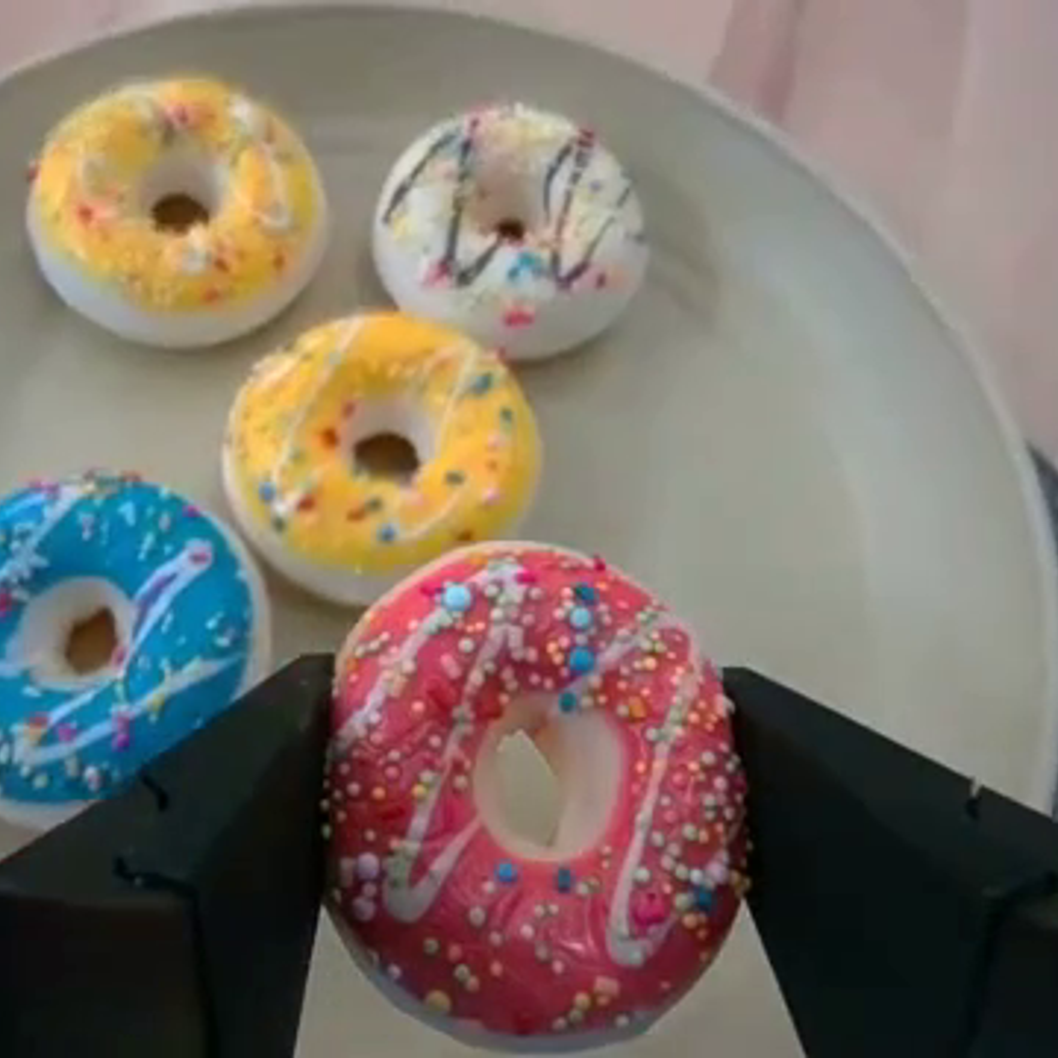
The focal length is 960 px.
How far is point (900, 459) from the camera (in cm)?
15.9
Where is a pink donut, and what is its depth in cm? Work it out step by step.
Location: (536, 941)
Edge pixels: (327, 797), (742, 797)
Span in the image = 742 − 327 = 415 px
Physical span ≈ 4.0 cm
Depth = focal length × physical span / span in the image = 960 × 4.0 / 415 = 9.3 cm
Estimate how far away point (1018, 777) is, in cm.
12.8
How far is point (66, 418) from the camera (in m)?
0.165
